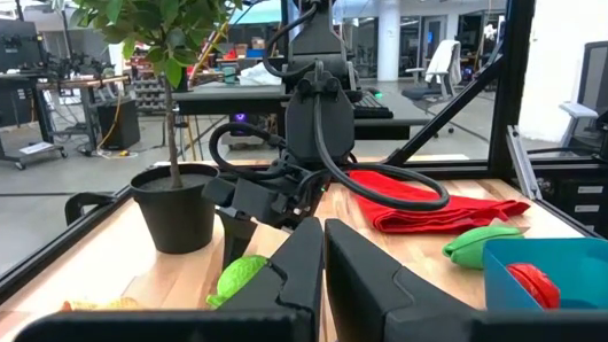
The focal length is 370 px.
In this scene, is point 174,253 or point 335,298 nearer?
point 335,298

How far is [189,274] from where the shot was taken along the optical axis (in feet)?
1.50

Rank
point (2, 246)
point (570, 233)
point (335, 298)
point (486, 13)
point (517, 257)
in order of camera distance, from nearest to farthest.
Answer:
point (335, 298), point (517, 257), point (570, 233), point (2, 246), point (486, 13)

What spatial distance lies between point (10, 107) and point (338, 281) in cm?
469.7

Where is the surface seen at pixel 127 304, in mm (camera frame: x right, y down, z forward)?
(-170, 129, 351)

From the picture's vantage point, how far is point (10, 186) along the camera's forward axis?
2.99m

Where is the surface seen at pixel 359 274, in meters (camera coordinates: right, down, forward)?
(0.010, 0.020, 0.071)

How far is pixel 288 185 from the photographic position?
0.34 meters

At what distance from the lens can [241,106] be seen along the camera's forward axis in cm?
109.1

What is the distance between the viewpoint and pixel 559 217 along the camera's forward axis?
59.1cm

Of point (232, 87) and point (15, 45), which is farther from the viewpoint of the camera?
point (15, 45)

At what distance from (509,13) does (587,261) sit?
0.43 m

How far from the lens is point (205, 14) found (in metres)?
0.44

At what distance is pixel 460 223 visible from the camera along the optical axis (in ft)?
1.81

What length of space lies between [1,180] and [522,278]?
156.39 inches

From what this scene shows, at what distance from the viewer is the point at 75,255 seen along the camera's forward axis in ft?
1.64

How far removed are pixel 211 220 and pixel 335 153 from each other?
28.3 centimetres

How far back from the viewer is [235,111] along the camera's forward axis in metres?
1.10

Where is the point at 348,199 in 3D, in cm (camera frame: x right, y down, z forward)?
(7.9, 5.1, 67.5)

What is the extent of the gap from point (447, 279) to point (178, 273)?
1.070 ft

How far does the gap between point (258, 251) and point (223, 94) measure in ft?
2.30

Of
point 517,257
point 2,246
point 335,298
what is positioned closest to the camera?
point 335,298

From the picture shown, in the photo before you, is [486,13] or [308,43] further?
[486,13]
